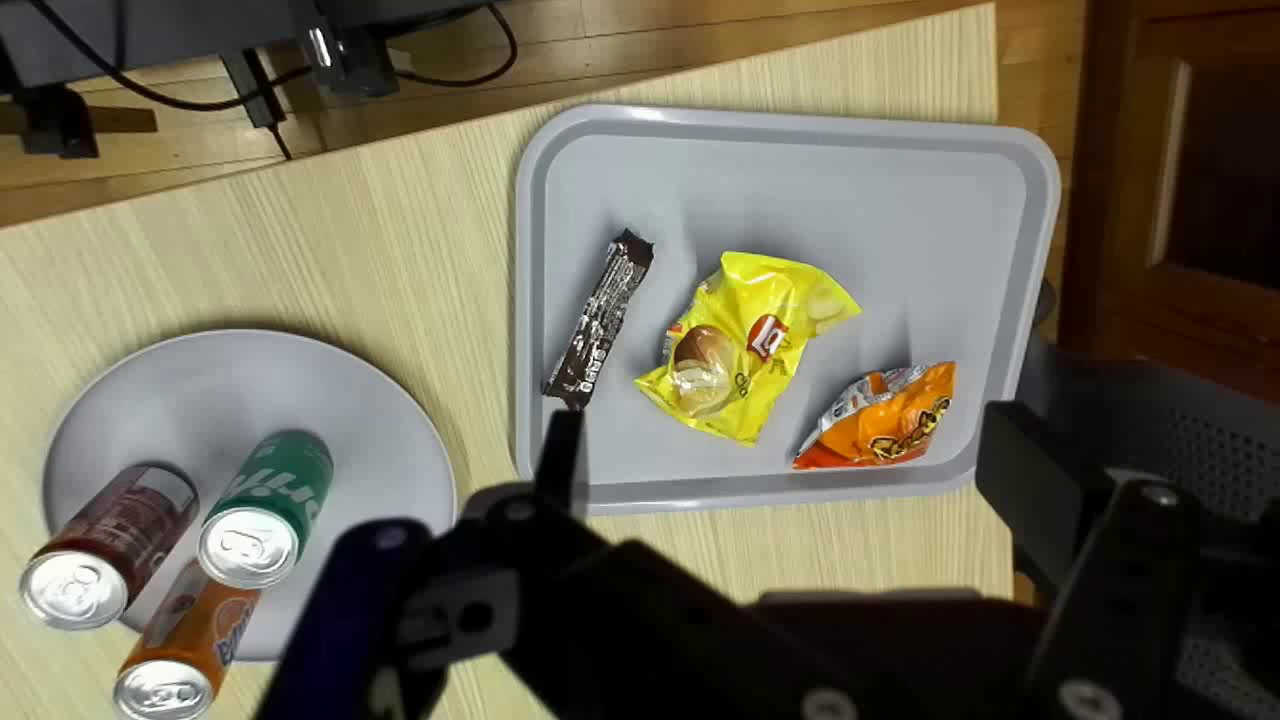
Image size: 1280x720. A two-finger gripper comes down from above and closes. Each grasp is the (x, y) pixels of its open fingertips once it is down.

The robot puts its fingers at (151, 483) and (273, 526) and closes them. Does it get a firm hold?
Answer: No

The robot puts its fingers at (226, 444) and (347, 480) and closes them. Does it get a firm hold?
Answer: No

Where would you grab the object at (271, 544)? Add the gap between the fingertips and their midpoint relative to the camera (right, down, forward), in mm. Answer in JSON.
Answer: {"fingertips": [[198, 496], [325, 540]], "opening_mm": 77, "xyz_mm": [-236, 103, 450]}

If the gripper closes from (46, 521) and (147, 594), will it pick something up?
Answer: Yes

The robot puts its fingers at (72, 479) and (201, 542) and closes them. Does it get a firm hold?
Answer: No

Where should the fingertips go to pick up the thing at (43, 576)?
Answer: [[35, 525], [164, 587]]

